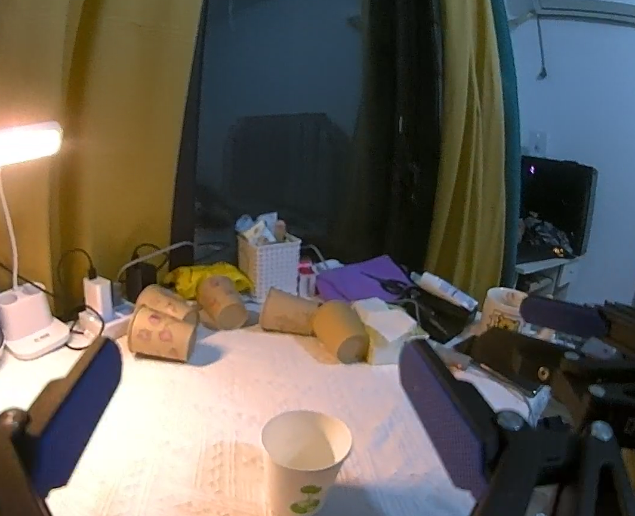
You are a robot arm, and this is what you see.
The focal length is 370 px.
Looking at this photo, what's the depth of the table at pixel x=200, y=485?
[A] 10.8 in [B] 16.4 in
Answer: A
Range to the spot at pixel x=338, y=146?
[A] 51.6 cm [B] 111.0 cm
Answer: B
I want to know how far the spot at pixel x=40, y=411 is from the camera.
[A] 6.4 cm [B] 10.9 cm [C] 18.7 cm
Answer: A
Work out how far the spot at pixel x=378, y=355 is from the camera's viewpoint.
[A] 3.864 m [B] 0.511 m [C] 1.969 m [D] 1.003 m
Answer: B
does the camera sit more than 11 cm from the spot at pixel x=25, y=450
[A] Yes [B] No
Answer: B
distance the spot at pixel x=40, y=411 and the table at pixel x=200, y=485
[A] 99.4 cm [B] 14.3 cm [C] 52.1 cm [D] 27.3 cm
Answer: D
